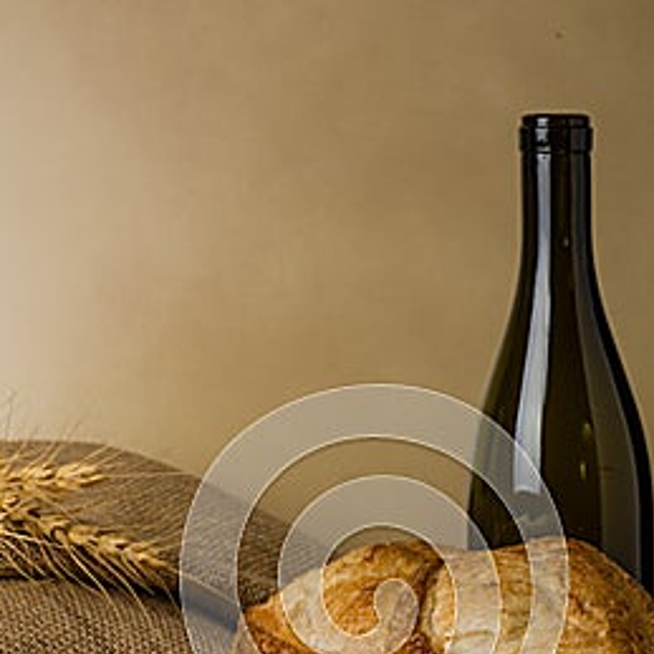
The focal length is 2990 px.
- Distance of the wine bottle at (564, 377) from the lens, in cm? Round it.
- about 135 cm
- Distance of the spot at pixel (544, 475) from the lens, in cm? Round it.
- about 136 cm
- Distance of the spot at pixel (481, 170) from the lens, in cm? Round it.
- about 174 cm
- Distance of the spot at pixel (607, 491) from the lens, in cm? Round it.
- about 137 cm
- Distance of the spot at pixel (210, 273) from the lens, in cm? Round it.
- about 173 cm
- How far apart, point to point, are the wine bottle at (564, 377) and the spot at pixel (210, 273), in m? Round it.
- about 0.43 m
